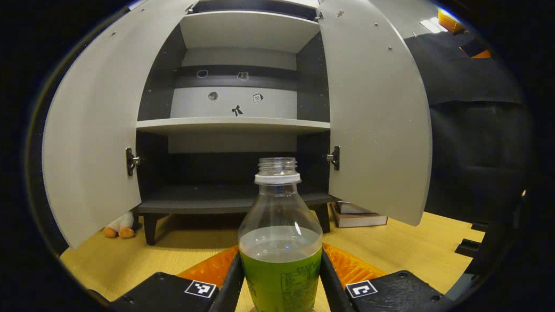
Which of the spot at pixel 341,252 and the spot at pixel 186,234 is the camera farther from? spot at pixel 186,234
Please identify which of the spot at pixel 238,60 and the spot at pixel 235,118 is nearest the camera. spot at pixel 235,118
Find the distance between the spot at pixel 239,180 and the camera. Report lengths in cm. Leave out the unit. 59.4
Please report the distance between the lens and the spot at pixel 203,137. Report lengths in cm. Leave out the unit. 54.1
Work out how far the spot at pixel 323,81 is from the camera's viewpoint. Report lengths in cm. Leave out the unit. 42.6
